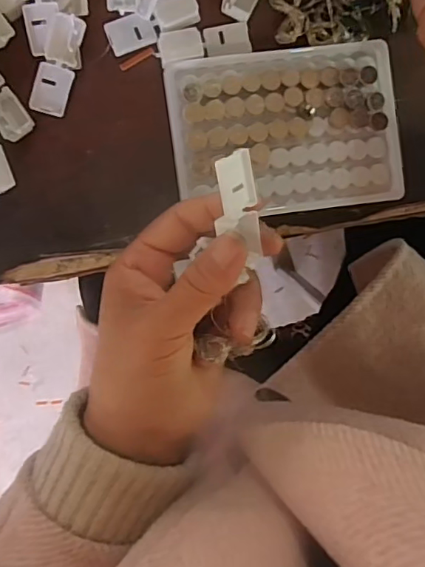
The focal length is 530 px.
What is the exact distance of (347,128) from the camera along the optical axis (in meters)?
0.30

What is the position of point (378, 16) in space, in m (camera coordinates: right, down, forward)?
(0.099, -0.159, 0.297)

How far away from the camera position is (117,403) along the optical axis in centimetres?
25.1

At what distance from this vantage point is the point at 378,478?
0.715 feet

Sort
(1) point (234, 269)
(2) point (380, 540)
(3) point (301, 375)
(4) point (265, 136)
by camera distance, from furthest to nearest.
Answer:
(3) point (301, 375) → (4) point (265, 136) → (1) point (234, 269) → (2) point (380, 540)

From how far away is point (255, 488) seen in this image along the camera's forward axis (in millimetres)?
276

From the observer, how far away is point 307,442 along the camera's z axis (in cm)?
24.9

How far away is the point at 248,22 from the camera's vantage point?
0.30m

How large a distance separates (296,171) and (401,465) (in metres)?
0.16

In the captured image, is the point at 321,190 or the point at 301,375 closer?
the point at 321,190

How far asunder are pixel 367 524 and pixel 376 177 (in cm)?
18.7

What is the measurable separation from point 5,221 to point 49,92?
0.259ft

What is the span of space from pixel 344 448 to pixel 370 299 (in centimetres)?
20.6

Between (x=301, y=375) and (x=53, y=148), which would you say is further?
(x=301, y=375)

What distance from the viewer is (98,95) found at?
30.0 centimetres

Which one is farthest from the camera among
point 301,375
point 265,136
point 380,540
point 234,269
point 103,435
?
point 301,375

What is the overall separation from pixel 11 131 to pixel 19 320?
0.42 metres

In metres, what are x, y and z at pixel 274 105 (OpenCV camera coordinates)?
(0.036, -0.103, 0.293)

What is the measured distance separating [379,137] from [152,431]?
8.14 inches

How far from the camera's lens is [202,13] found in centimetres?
29.9

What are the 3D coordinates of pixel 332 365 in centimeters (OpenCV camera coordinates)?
(8.9, 5.9, 40.4)

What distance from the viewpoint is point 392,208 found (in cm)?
31.7

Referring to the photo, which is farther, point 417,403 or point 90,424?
point 417,403
